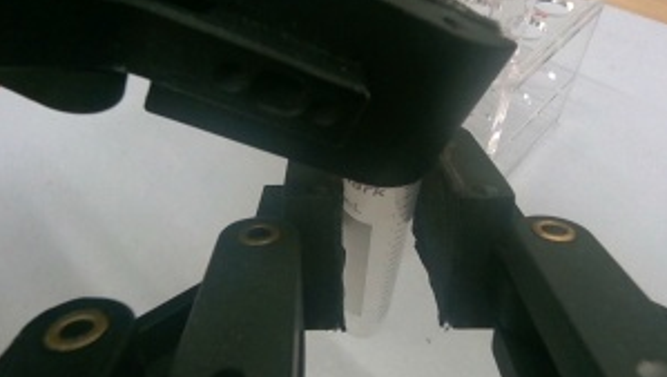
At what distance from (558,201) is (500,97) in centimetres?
7.4

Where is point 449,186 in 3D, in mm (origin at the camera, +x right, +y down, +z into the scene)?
(22, 0, 92)

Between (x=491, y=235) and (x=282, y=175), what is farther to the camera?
(x=282, y=175)

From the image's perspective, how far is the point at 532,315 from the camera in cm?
7.7

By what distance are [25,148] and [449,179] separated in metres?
0.25

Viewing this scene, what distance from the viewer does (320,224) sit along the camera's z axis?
9.1 cm

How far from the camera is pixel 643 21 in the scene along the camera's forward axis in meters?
0.32

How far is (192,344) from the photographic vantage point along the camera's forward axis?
0.06 meters

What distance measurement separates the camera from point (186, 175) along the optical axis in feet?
0.81

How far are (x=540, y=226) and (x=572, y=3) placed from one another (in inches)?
6.50

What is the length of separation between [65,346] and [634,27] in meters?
0.37

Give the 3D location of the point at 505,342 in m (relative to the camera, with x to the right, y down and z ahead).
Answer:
(0.032, 0.029, 0.091)

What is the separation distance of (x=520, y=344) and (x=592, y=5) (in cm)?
17.7

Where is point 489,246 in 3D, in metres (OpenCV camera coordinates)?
(0.029, 0.011, 0.091)

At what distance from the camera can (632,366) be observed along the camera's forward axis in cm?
5.8

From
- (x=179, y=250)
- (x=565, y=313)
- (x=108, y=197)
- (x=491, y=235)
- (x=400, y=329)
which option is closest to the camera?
(x=565, y=313)

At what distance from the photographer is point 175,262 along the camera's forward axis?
214 mm

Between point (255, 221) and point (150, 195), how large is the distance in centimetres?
16.8

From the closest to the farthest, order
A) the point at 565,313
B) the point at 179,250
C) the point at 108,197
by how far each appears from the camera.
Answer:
1. the point at 565,313
2. the point at 179,250
3. the point at 108,197

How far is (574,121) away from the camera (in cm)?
26.1

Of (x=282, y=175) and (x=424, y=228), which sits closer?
(x=424, y=228)

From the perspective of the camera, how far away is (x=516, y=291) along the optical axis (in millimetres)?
86

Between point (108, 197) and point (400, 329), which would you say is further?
point (108, 197)
